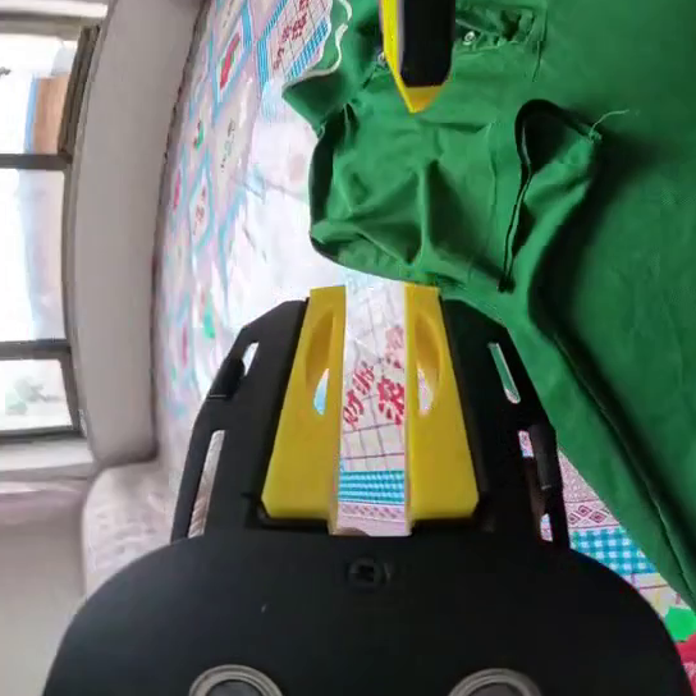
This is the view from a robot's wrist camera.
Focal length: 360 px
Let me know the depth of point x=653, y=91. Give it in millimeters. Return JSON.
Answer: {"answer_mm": 123}
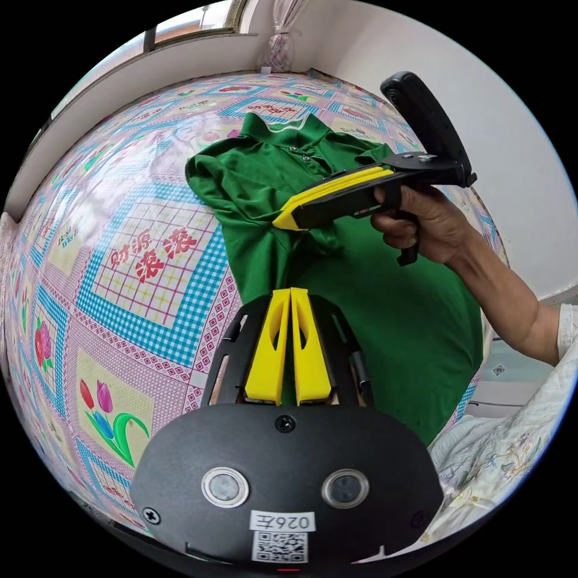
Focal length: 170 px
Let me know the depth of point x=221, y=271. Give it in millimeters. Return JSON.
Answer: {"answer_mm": 191}
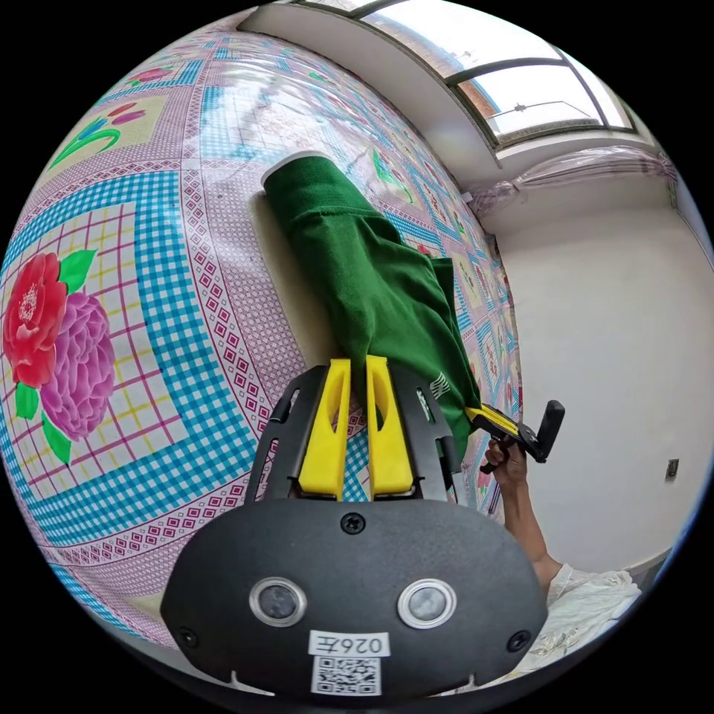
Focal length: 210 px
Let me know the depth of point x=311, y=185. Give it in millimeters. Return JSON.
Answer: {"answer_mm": 140}
